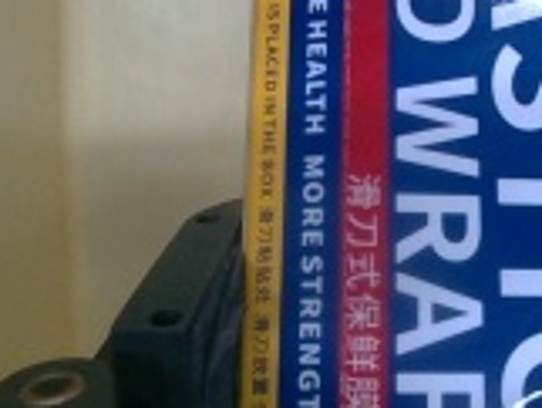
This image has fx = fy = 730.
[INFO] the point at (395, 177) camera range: 8.9 centimetres.
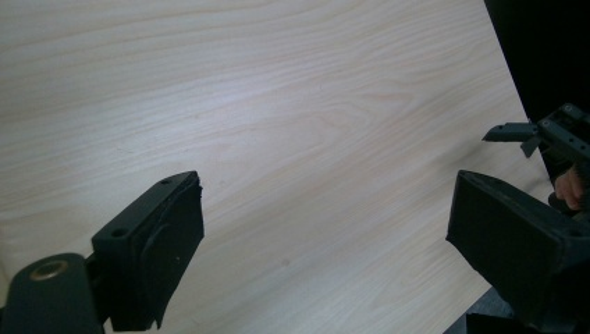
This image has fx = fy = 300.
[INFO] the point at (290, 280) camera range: 25.1 centimetres.
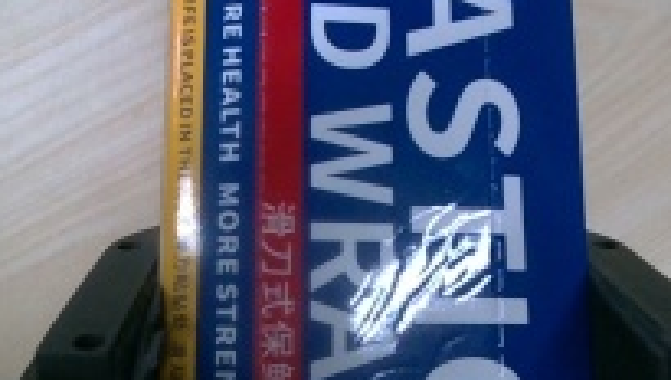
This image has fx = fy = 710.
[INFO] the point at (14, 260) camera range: 20.6 centimetres.
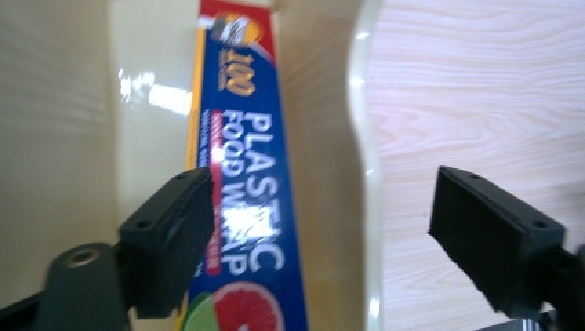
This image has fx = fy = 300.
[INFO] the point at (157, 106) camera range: 25.0 centimetres.
